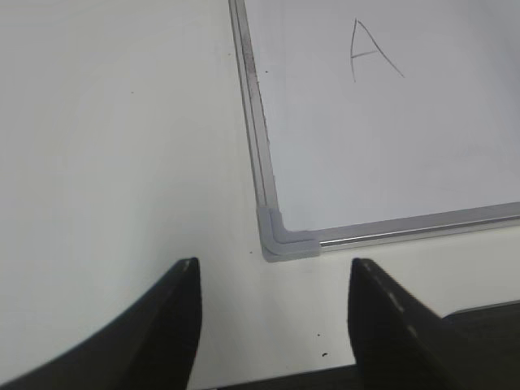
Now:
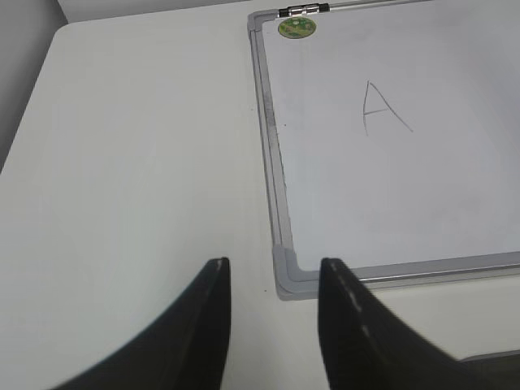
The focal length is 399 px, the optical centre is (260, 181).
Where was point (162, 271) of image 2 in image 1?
[142, 237]
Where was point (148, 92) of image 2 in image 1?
[112, 36]
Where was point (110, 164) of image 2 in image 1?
[76, 121]
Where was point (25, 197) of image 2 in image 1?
out of view
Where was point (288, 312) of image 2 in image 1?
[275, 274]
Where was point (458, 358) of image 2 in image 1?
[443, 314]
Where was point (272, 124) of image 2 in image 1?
[252, 71]
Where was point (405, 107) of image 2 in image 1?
[395, 48]
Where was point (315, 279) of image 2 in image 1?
[303, 240]
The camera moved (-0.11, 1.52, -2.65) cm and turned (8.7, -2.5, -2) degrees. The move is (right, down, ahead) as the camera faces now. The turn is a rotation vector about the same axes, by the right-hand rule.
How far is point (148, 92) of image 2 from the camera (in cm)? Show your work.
Match in image 1: (112, 36)
Lens distortion: small
Corrected for the turn = (112, 36) rotated by (-8.7, 2.5, 2) degrees = (141, 99)
Parallax in x = 141 − 148 = -7 px, too small to triangulate
Depth by eye ≈ 54.1 cm
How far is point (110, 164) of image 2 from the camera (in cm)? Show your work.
Match in image 1: (76, 121)
Lens distortion: small
Corrected for the turn = (76, 121) rotated by (-8.7, 2.5, 2) degrees = (100, 177)
Parallax in y = 177 − 164 = 13 px
Pixels from centre = 177 − 181 = -4 px
Depth = (focal length × move down − pixels from centre × move ahead) / parallax = (399 × 1.52 − (-4) × (-2.65)) / 13 = (606.48 − 10.6) / 13 = 595.88 / 13 = 45.8 cm
